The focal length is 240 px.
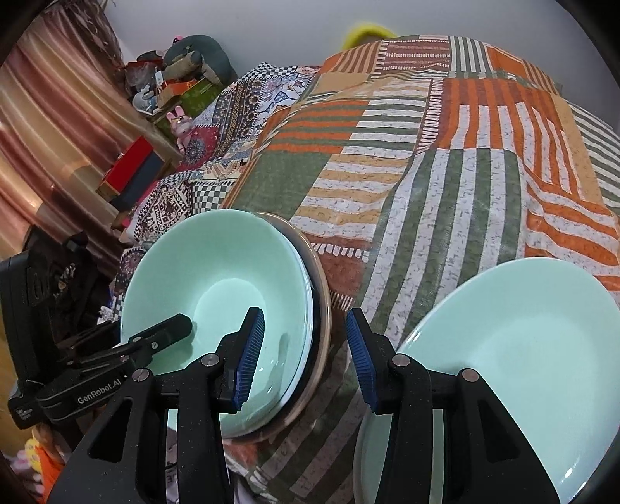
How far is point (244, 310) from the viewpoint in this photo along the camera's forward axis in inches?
6.48

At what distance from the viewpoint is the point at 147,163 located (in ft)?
2.586

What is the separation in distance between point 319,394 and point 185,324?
0.111 m

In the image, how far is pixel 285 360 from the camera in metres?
0.129

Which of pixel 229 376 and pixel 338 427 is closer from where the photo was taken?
pixel 229 376

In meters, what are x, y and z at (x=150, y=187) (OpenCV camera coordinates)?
(-0.549, -0.254, 0.712)

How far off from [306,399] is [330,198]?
6.30 inches

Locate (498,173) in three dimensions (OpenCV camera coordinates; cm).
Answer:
(14.0, -6.1, 12.2)

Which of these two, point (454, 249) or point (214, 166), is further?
point (214, 166)

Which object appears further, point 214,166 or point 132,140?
point 132,140

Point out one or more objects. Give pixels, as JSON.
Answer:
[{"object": "mint-green plate", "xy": [523, 349]}]

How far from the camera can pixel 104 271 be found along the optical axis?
1197 mm

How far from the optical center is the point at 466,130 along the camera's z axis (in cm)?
16.3

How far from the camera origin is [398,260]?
146mm

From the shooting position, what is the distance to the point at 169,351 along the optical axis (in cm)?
15.5

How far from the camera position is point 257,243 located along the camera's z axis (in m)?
0.150

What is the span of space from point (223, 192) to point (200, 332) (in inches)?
17.00

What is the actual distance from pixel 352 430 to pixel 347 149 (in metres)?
0.245
